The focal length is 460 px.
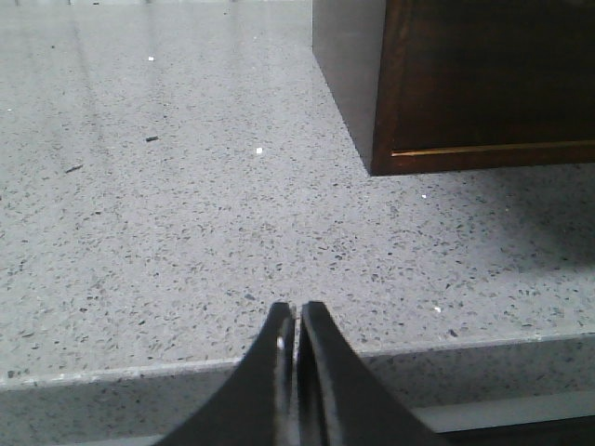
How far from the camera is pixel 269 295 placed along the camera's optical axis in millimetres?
192

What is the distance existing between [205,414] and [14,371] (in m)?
0.135

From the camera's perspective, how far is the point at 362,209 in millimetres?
240

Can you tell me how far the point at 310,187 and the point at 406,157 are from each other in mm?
57

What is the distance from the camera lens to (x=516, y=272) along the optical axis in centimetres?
20.0

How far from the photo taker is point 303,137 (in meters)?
0.312

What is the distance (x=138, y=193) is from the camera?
0.842 feet

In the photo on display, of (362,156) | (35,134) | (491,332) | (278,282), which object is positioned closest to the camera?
(491,332)

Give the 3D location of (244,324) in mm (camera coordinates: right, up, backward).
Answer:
(-21, -47, -180)

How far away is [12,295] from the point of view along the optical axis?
195 mm

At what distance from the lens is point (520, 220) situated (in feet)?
0.755

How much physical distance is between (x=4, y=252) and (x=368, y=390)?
0.676 feet

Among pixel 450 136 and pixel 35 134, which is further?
pixel 35 134

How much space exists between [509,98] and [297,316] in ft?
0.560

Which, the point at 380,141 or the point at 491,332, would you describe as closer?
the point at 491,332

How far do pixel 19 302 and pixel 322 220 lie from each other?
0.138m

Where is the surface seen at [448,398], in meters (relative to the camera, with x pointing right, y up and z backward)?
(0.059, -0.076, -0.181)

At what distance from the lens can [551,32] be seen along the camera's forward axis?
0.225 m

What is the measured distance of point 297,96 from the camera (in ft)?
1.218

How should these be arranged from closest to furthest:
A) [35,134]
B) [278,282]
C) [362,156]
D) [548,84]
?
[278,282] < [548,84] < [362,156] < [35,134]

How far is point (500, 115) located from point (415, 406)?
159 millimetres

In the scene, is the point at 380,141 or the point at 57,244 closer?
the point at 57,244

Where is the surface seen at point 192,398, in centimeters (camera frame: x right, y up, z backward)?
(-3.9, -7.1, -17.0)
